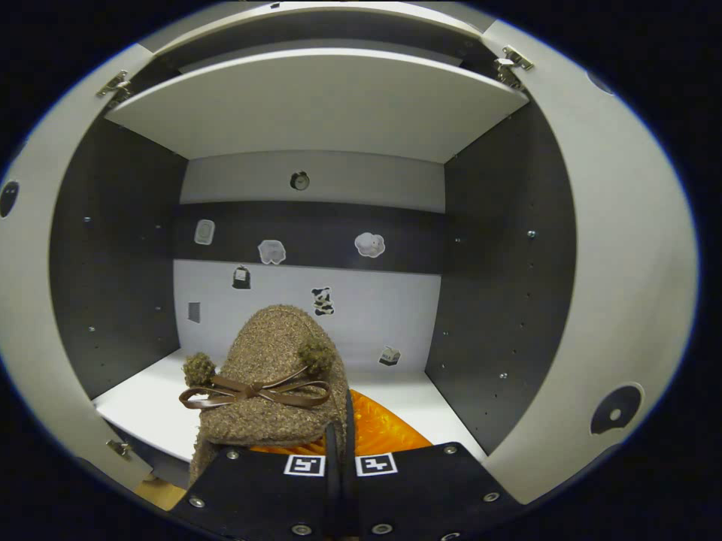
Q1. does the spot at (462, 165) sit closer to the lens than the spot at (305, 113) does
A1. nope

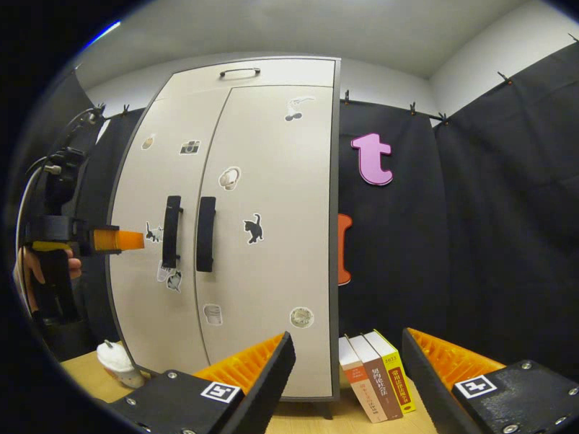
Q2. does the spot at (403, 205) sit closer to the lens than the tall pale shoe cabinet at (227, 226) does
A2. nope

